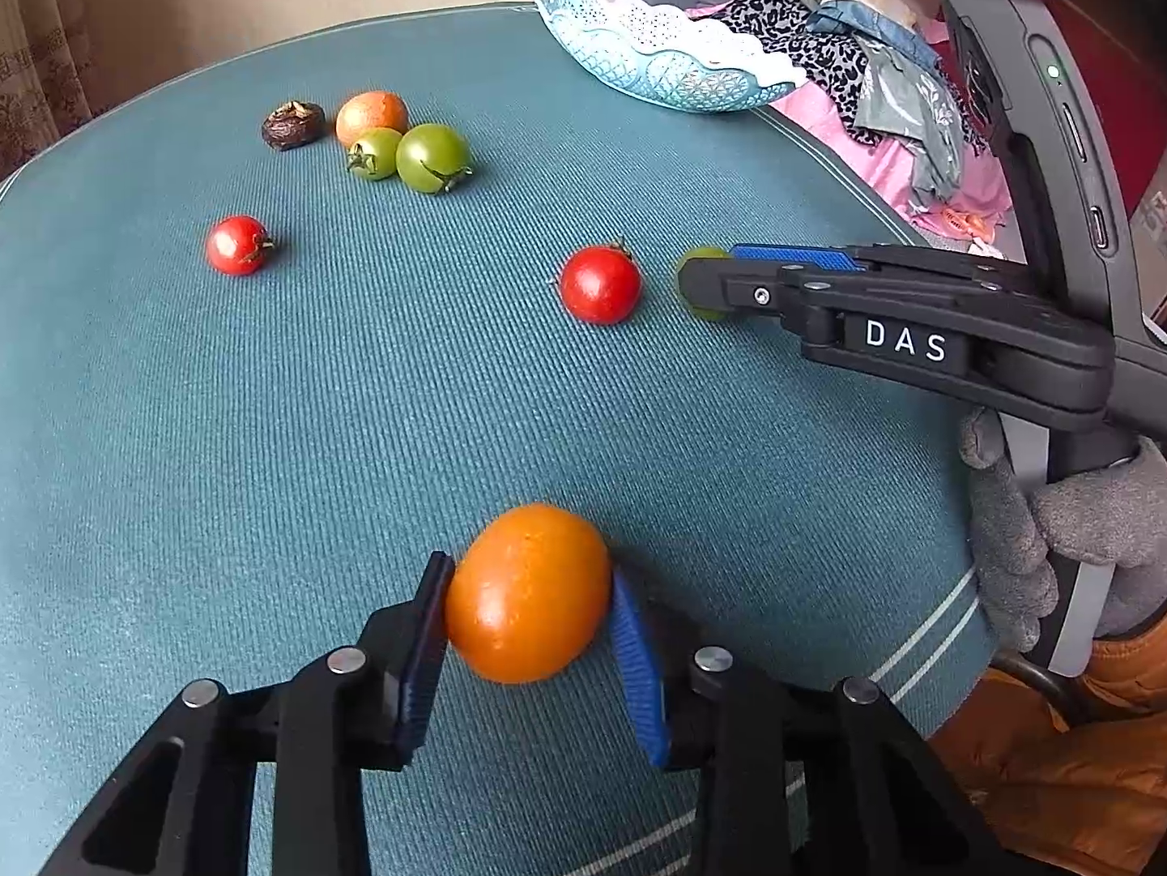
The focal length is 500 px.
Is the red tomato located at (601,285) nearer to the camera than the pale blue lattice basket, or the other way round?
the red tomato
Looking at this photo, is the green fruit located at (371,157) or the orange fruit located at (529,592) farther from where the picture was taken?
the green fruit
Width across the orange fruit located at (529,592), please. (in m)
0.033m
